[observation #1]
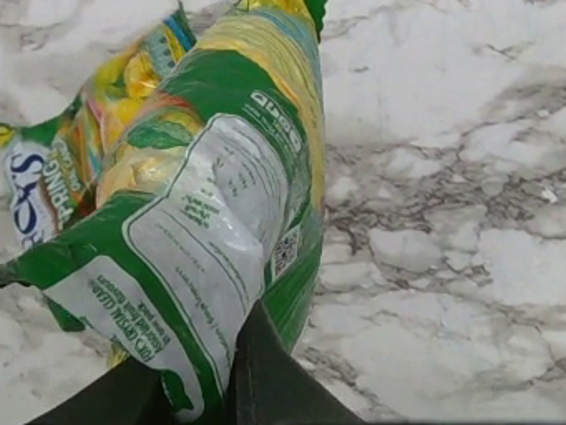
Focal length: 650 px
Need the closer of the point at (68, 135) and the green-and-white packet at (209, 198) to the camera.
green-and-white packet at (209, 198)
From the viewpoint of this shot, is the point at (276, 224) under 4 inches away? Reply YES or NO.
NO.
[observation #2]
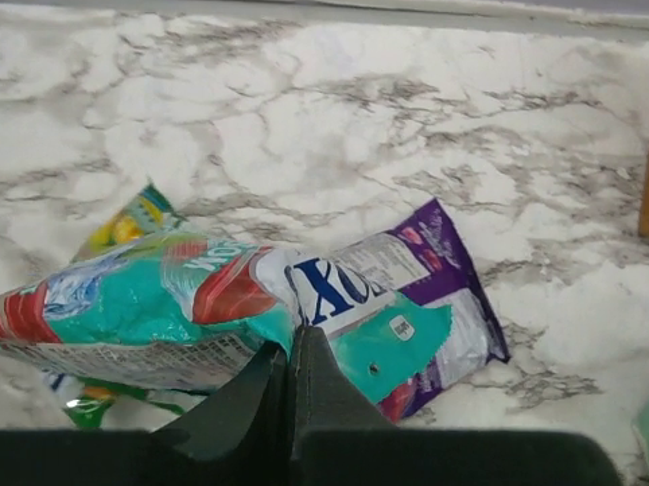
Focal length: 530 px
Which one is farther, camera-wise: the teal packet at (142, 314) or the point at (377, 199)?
point at (377, 199)
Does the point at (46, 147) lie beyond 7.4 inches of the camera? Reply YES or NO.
YES.
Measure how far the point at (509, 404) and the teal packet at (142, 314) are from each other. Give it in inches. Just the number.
11.8
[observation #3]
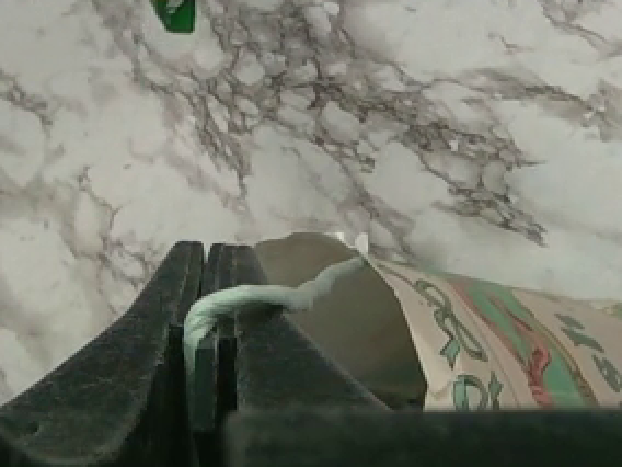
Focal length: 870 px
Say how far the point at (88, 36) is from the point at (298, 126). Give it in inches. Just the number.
9.0
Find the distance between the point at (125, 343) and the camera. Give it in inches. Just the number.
3.8
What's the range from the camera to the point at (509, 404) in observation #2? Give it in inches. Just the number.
14.3
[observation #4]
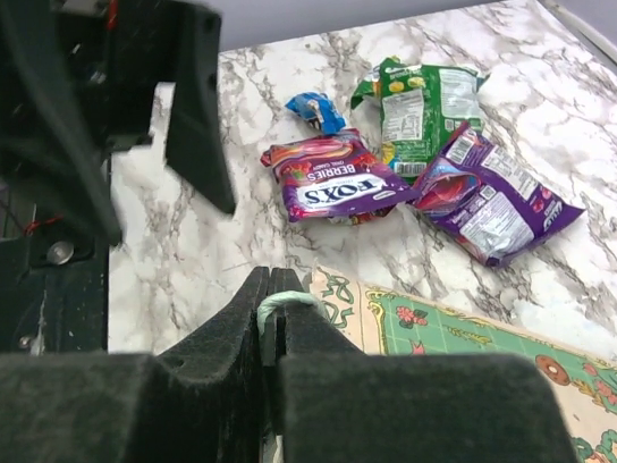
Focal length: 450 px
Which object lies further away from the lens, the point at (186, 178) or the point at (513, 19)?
point at (513, 19)
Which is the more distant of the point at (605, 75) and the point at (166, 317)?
point at (605, 75)
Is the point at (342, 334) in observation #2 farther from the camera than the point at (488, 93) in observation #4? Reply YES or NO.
NO.
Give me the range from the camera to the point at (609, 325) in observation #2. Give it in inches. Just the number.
15.3
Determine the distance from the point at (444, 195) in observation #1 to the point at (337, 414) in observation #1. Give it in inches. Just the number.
11.8
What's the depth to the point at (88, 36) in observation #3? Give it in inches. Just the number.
28.3
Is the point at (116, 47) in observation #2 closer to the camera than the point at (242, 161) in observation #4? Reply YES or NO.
YES.
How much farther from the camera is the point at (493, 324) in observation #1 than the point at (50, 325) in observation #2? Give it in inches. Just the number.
8.1
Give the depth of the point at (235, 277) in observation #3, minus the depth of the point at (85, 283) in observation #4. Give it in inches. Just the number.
-13.6
